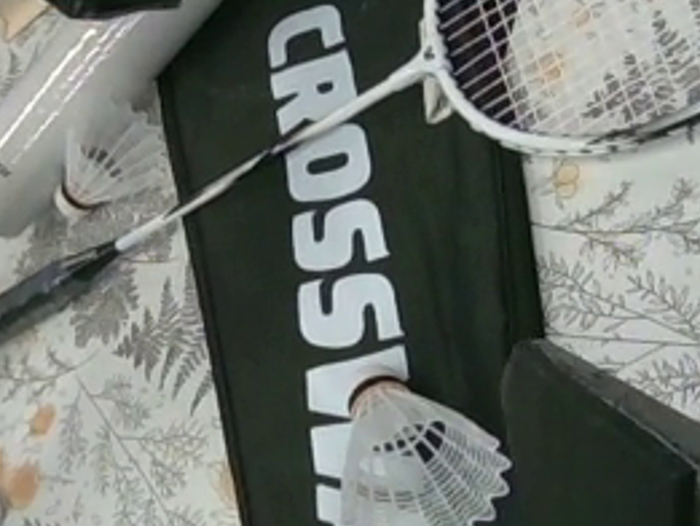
<question>Report the depth value at pixel [594, 234].
A: 432 mm
B: 754 mm
C: 247 mm
D: 142 mm</question>
<answer>A</answer>
<question>Report the depth value at pixel [647, 479].
A: 52 mm
B: 108 mm</question>
<answer>B</answer>
<question>Report the depth value at pixel [610, 476].
A: 118 mm
B: 196 mm</question>
<answer>A</answer>
<question>Report the depth value at pixel [240, 218].
A: 553 mm
B: 282 mm</question>
<answer>A</answer>
